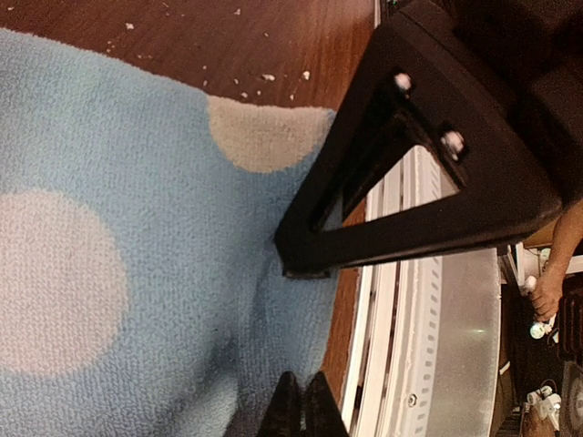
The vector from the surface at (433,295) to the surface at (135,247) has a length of 231 mm.
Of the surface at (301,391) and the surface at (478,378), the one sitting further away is the surface at (478,378).
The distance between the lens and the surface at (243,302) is 96 mm.
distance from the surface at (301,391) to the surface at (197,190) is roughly 68 mm
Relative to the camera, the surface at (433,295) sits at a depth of 236 mm.
